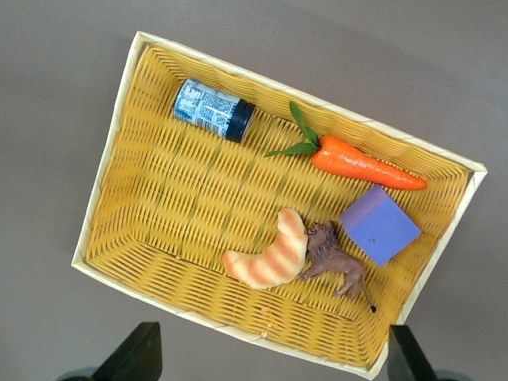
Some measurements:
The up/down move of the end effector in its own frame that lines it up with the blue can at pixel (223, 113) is 114 mm up.
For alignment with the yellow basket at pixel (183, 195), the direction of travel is left.
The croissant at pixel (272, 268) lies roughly 308 mm from the fingertips.
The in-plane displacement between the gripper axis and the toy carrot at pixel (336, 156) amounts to 49 mm right and 68 mm up.
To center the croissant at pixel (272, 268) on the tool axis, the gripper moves 25 mm left and 67 mm down.
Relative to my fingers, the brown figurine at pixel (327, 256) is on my right.
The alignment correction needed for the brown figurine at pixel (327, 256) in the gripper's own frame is 41 mm right and 53 mm down.
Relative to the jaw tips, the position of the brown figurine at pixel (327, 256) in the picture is higher.
